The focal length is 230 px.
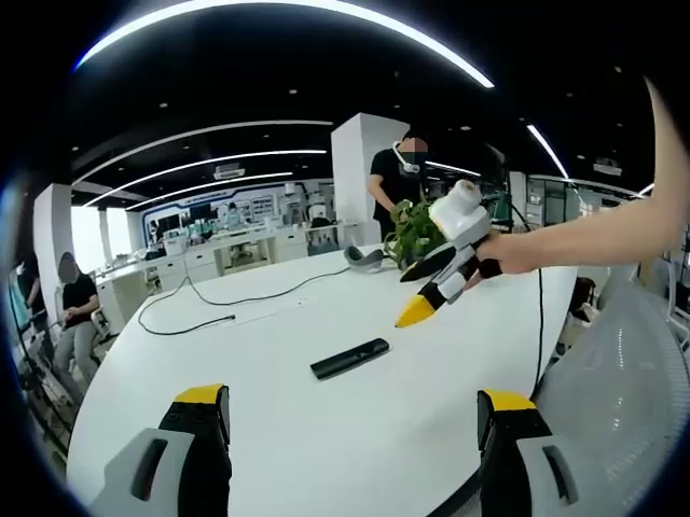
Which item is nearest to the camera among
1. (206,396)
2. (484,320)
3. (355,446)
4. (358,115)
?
(206,396)

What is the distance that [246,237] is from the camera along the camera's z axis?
2.598 m

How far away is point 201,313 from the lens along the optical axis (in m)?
0.604

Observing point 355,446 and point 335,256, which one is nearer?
point 355,446

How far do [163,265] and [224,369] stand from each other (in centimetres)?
243.2

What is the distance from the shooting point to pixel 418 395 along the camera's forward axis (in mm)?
300

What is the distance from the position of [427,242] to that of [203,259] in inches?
93.88

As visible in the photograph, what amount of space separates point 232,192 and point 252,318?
5.335m

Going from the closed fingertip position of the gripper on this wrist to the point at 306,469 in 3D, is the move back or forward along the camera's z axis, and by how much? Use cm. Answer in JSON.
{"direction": "forward", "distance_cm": 6.8}

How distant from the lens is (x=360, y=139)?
107.48 inches

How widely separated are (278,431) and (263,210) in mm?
5626

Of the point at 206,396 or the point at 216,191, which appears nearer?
the point at 206,396

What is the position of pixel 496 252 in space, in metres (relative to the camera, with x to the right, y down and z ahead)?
(0.167, -0.031, 0.236)

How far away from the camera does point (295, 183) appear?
5216 mm

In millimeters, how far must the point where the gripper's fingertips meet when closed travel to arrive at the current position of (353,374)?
261

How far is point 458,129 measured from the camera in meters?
2.993

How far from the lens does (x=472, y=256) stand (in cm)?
25.3

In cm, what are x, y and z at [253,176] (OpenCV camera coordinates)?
(-250.5, -247.8, 470.7)

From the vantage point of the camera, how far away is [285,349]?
1.433ft

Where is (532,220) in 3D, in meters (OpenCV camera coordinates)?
(4.408, -1.468, 4.366)

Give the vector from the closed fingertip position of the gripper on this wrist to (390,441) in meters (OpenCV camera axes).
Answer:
(0.044, 0.153, 0.106)

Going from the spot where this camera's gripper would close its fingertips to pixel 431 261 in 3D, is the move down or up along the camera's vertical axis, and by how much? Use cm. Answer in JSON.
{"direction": "up", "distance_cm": 7.5}

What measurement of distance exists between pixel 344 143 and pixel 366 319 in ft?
11.068

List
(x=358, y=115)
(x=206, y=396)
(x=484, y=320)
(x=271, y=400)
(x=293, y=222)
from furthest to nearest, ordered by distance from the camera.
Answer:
(x=293, y=222), (x=358, y=115), (x=484, y=320), (x=271, y=400), (x=206, y=396)

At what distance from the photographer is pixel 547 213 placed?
4.035m

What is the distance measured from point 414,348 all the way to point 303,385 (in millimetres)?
217

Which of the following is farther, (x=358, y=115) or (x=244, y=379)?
(x=358, y=115)
